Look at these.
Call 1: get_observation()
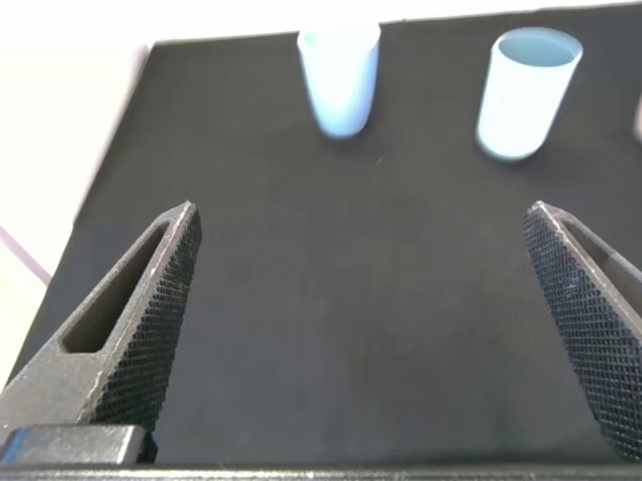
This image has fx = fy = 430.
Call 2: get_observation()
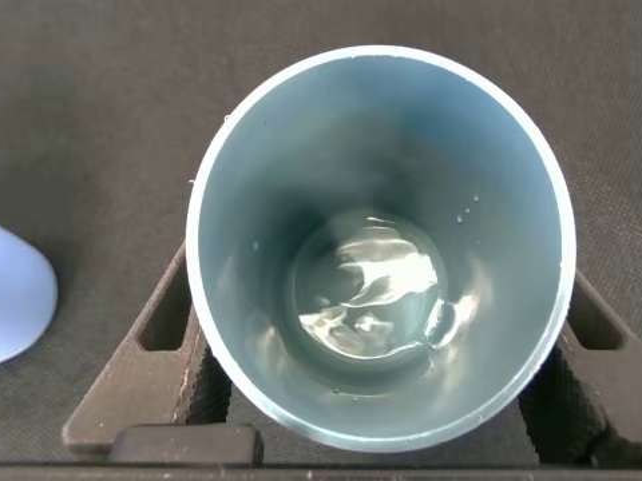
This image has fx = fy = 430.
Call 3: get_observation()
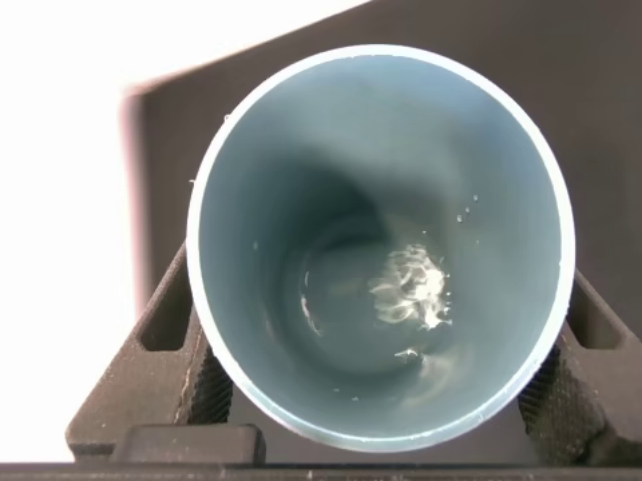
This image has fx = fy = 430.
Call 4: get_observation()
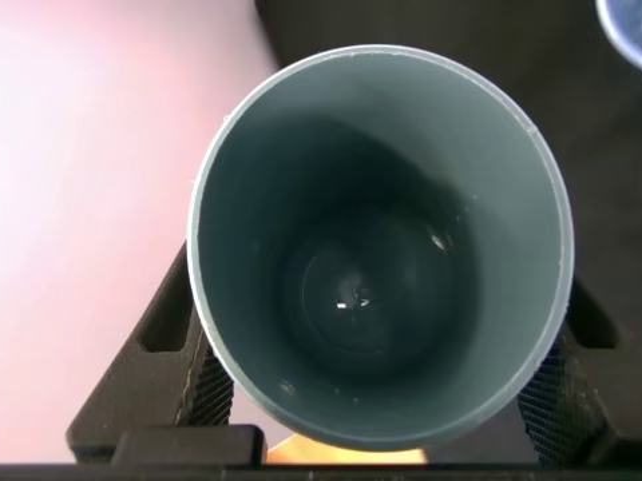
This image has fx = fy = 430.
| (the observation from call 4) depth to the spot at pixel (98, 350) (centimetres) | 39 |
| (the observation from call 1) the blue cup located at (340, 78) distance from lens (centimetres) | 41 |
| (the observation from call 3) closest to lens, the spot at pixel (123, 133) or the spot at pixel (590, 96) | spot at pixel (590, 96) |
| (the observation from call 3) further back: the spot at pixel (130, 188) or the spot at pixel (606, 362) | spot at pixel (130, 188) |
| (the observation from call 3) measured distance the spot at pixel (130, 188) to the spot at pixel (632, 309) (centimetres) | 45 |
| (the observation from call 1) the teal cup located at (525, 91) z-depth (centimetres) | 37 |
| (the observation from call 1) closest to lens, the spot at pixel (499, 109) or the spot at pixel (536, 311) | spot at pixel (536, 311) |
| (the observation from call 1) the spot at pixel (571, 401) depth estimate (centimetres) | 29 |
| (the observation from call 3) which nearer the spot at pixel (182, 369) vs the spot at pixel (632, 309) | spot at pixel (182, 369) |
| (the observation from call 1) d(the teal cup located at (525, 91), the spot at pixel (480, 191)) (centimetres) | 10 |
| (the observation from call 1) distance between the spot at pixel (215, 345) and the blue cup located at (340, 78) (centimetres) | 27 |
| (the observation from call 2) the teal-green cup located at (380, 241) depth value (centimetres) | 15 |
